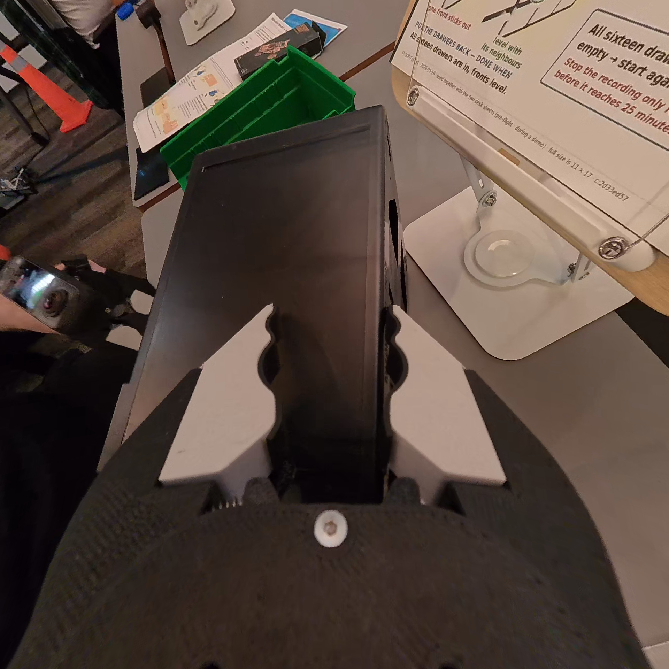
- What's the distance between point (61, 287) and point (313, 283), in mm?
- About 230 millimetres.
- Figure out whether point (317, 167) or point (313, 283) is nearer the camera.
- Point (313, 283).
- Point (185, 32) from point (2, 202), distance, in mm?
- About 3050 millimetres.
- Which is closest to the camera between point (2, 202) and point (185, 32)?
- Point (185, 32).
